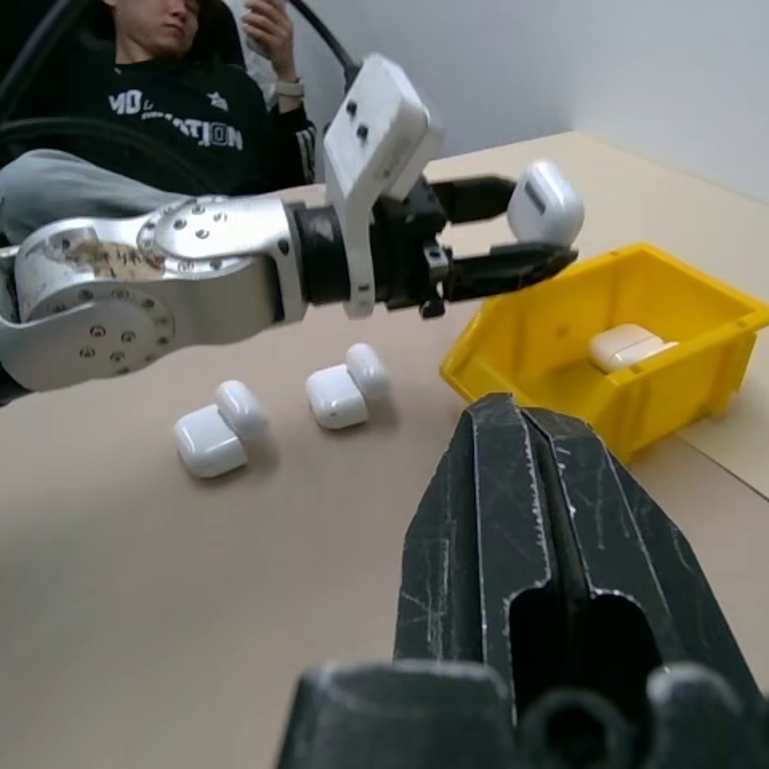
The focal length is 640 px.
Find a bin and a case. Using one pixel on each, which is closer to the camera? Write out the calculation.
Bin: pixel (534, 345), depth ~ 41.3 cm
Case: pixel (547, 201), depth ~ 32.5 cm
Comparison: 32.5 < 41.3
Closer to the camera: case
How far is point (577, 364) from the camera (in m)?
0.44
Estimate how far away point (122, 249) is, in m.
0.26
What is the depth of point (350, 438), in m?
0.39
